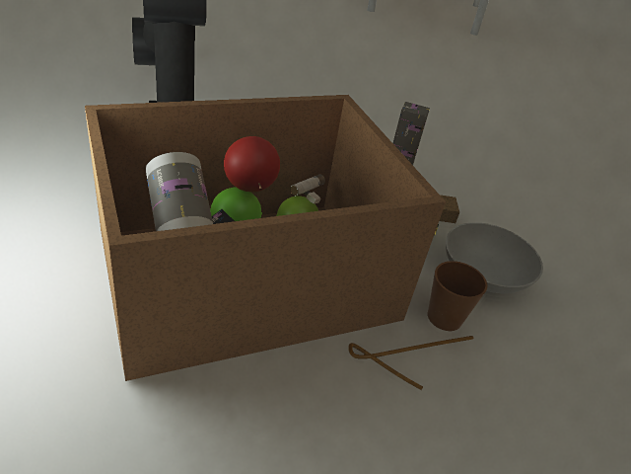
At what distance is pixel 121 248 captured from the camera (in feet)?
1.825

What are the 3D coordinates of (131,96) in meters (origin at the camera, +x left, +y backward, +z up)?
(0.417, -1.258, 0.319)

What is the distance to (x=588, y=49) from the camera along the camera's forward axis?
2.027 m

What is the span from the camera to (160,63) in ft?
2.930

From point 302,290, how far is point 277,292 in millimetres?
34

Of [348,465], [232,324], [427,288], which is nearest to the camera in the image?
[348,465]

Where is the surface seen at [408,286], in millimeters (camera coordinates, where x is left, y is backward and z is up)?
(-132, -783, -70)

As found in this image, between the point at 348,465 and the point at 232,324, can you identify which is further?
the point at 232,324

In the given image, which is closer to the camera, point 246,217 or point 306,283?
point 306,283

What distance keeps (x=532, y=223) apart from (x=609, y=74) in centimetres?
107.2

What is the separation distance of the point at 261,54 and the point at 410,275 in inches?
39.68

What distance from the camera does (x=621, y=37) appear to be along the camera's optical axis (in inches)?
87.61

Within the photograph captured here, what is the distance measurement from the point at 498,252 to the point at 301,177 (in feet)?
1.215

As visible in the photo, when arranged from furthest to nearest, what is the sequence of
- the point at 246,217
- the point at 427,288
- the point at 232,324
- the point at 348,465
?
the point at 427,288, the point at 246,217, the point at 232,324, the point at 348,465

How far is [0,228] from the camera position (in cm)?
86.4

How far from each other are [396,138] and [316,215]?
1.421 feet

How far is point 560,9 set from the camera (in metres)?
2.432

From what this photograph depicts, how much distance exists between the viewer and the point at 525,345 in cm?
83.0

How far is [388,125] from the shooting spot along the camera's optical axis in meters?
1.326

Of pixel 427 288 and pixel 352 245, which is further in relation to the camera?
pixel 427 288

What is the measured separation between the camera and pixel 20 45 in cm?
137.9

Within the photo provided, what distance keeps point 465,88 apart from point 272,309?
112.0cm

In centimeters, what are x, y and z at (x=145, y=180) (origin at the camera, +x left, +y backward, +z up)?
(26.0, -84.9, 8.7)
